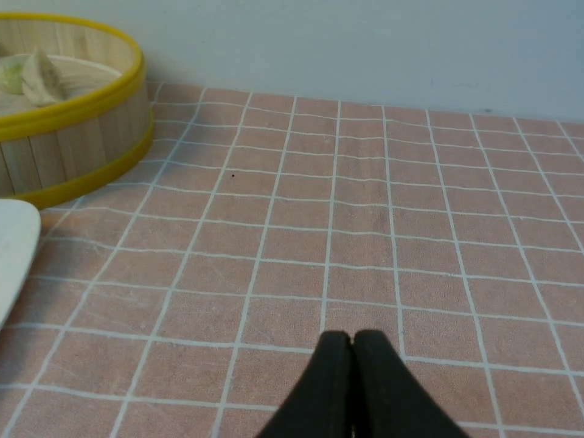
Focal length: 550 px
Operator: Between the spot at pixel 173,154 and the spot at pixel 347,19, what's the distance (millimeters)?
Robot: ~231 millimeters
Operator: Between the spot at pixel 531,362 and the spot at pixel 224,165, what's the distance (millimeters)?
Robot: ~397 millimeters
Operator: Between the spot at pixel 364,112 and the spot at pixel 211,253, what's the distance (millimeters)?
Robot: ~284 millimeters
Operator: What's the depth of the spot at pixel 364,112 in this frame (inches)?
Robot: 23.0 inches.
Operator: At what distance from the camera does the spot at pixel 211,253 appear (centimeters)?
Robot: 37.5 centimeters, roughly.
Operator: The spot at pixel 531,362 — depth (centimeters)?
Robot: Depth: 9.8 centimeters.
